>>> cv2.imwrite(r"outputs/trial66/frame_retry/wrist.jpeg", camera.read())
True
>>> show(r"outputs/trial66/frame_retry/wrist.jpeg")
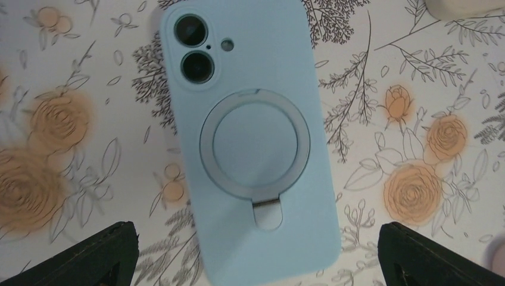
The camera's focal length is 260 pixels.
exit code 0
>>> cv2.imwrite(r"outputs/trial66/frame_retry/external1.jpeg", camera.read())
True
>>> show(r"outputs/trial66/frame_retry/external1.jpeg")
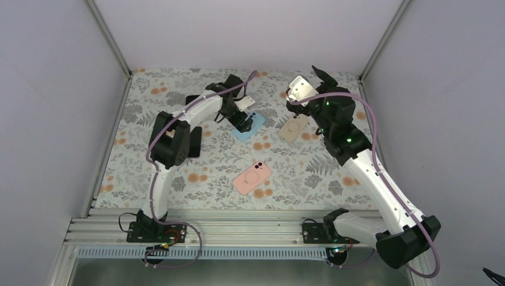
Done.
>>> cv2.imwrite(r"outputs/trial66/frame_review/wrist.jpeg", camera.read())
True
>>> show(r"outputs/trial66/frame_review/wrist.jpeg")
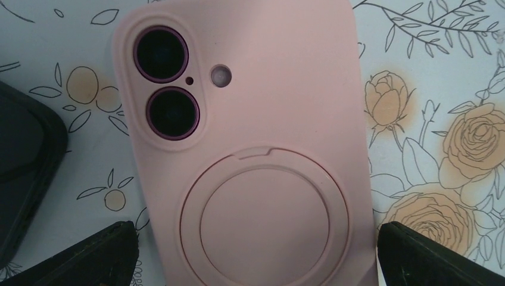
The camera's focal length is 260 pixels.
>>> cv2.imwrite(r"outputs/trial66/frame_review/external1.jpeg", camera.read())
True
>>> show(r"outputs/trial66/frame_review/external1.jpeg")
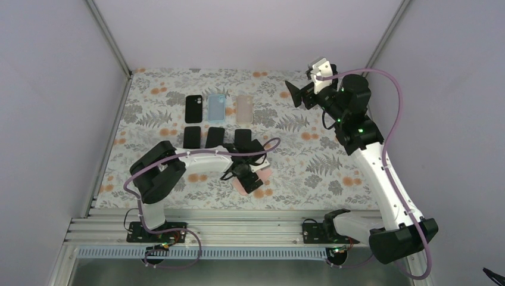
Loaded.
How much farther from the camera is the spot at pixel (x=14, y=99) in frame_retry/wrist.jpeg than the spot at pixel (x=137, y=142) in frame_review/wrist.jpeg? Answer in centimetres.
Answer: 4.7 cm
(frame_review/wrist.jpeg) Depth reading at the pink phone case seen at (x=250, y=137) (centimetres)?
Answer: 8.1 cm
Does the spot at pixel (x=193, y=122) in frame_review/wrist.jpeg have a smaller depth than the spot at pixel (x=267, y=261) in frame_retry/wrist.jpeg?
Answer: yes
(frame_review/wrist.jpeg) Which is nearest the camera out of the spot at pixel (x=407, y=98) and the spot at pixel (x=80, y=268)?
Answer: the spot at pixel (x=80, y=268)
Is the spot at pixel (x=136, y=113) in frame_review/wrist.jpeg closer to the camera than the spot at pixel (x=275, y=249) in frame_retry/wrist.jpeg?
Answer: yes
